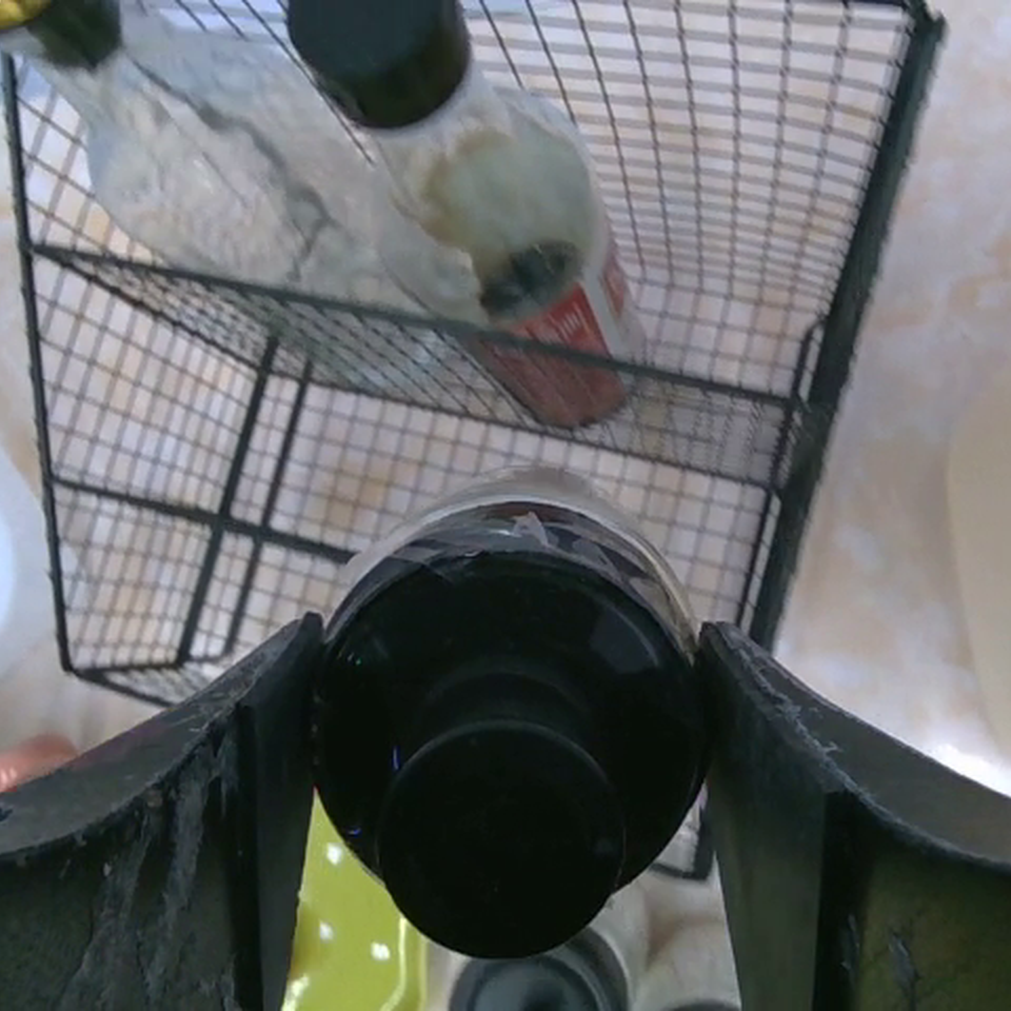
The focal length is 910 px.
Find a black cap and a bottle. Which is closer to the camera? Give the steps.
Black cap: at (380, 47), depth ~ 16.8 cm
Bottle: at (481, 148), depth ~ 21.8 cm
Compare the depths: 16.8 < 21.8
Closer to the camera: black cap
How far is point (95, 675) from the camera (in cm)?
36.5
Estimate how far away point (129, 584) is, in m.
0.484
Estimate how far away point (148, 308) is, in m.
0.349
